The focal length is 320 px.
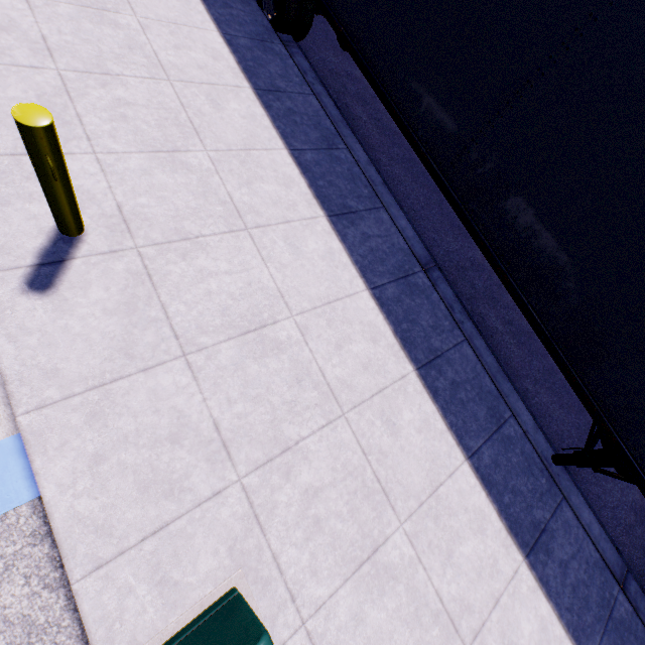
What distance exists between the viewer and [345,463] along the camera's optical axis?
3.36 meters

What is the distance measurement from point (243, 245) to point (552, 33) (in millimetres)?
3774

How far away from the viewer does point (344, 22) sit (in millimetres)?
4871

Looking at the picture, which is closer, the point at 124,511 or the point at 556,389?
the point at 124,511

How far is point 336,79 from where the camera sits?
6.85 m

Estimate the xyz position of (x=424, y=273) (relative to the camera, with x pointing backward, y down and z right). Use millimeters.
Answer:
(-5125, -777, 1626)

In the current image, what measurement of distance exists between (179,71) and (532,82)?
4524 mm

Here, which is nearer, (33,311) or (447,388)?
(33,311)

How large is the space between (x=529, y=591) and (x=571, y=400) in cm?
353

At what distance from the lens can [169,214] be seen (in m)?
3.63

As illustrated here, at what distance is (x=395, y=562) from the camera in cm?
317

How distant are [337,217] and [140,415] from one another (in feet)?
11.7

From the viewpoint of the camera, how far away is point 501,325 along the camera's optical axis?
232 inches

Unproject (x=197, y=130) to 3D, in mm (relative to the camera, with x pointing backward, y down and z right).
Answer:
(-4289, -2553, -1669)

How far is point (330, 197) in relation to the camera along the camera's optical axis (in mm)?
4887

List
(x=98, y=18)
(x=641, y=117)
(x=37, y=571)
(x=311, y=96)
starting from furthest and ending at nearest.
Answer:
1. (x=311, y=96)
2. (x=98, y=18)
3. (x=641, y=117)
4. (x=37, y=571)

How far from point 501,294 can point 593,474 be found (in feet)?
11.0

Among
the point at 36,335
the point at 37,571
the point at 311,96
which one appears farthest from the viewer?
the point at 311,96

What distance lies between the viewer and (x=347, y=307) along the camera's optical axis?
13.7 ft

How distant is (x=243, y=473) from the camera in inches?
115

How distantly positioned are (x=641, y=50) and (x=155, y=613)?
232 inches

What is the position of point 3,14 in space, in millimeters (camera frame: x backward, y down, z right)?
(-3736, -3567, -3695)

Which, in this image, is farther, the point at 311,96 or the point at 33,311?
the point at 311,96
